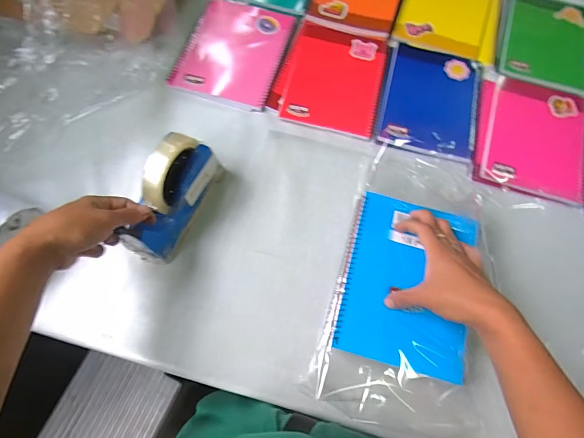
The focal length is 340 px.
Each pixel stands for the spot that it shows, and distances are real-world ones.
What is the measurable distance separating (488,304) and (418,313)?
0.094m

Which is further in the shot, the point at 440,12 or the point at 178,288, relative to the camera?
the point at 440,12

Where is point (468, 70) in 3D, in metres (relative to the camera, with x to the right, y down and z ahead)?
(0.294, -0.247, 0.574)

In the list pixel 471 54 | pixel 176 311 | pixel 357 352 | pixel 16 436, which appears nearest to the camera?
pixel 357 352

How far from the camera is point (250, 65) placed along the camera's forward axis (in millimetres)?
570

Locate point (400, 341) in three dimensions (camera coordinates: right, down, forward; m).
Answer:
(0.122, 0.138, 0.389)

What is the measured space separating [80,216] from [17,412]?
662 millimetres

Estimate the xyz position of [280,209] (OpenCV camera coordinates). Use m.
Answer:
(-0.017, -0.013, 0.498)

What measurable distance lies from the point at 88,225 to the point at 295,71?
391 millimetres

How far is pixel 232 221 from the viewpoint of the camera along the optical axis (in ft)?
1.613

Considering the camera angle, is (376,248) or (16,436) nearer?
(376,248)

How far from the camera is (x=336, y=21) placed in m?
0.610

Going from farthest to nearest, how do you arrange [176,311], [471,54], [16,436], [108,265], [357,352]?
[16,436] → [471,54] → [108,265] → [176,311] → [357,352]

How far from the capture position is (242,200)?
50.2cm

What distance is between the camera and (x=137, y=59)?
0.561 m

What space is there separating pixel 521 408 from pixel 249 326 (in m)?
0.294

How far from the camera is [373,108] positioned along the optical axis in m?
0.553

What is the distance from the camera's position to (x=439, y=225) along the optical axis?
0.415 meters

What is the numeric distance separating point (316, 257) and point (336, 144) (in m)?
0.178

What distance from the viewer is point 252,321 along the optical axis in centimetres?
44.9

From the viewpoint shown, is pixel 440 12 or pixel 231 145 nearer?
pixel 231 145

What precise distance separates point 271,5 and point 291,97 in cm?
20.2

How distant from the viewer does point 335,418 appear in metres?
0.409
